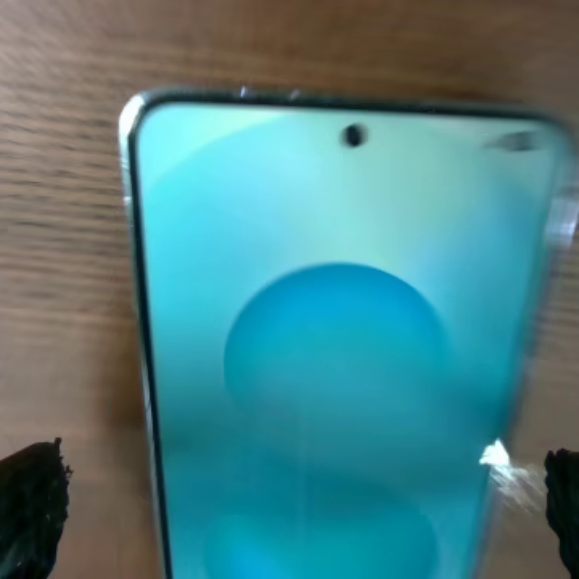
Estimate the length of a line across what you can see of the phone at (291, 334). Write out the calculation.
Physical size ≈ 7.4 cm
Edge pixels: (142, 334), (529, 334)
Apparent size = 529 − 142 = 387 px
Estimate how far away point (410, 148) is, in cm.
8.4
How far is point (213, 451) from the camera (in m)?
0.104
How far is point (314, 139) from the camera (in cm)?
8.3
